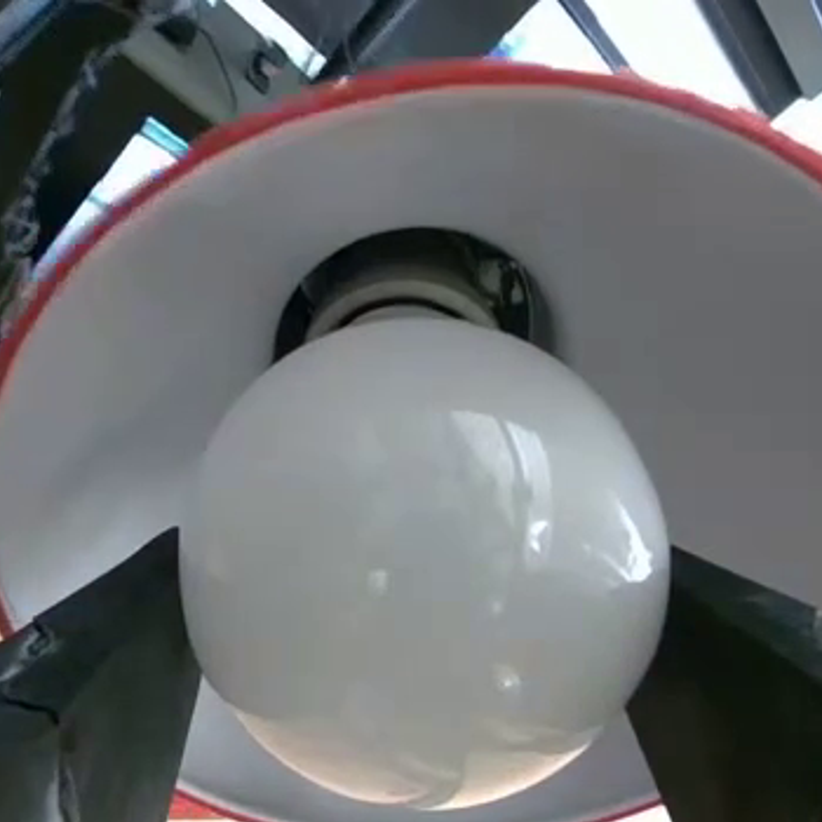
Query: In this image, how far are the gripper's fingertips from the bulb near (426, 571)?
Result: 0.032 metres
